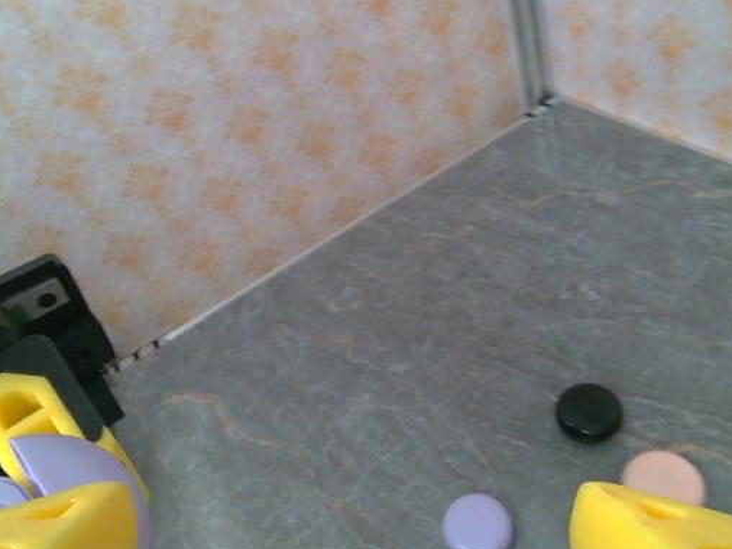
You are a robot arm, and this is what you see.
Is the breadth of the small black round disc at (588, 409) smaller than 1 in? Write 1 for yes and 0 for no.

0

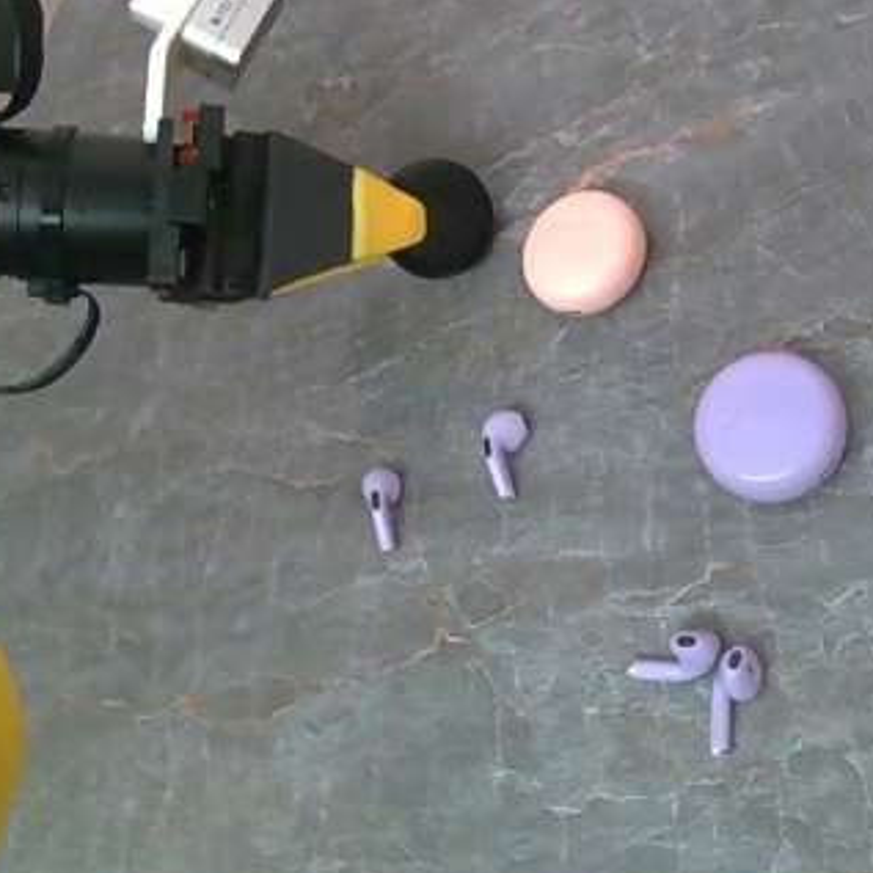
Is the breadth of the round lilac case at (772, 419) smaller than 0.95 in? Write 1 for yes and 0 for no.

0

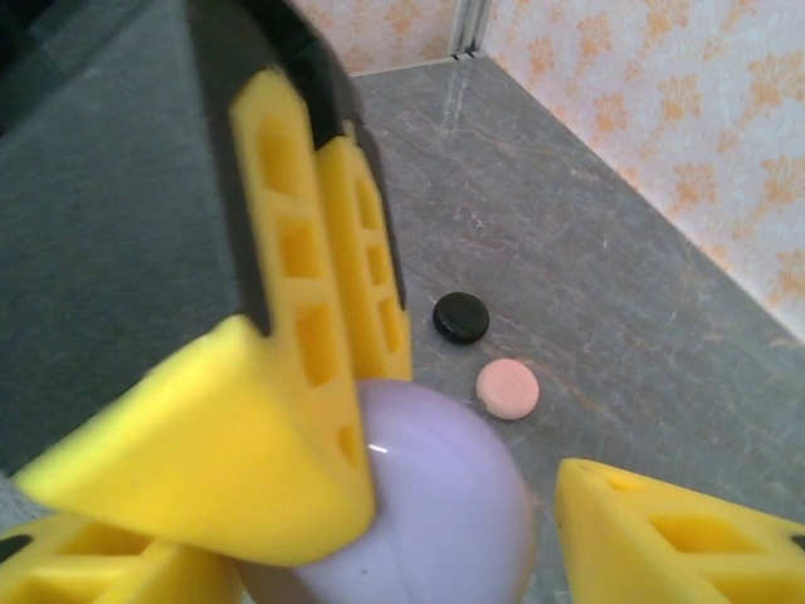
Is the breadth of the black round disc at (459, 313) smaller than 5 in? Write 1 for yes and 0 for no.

1

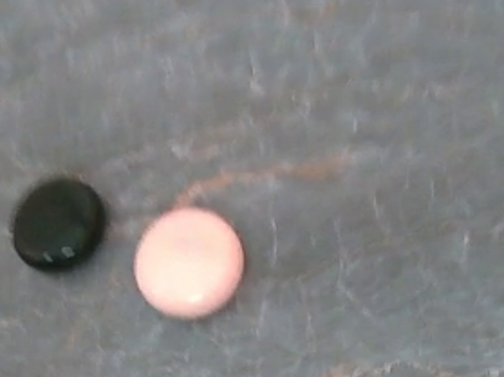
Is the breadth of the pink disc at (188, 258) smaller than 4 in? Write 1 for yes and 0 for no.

1

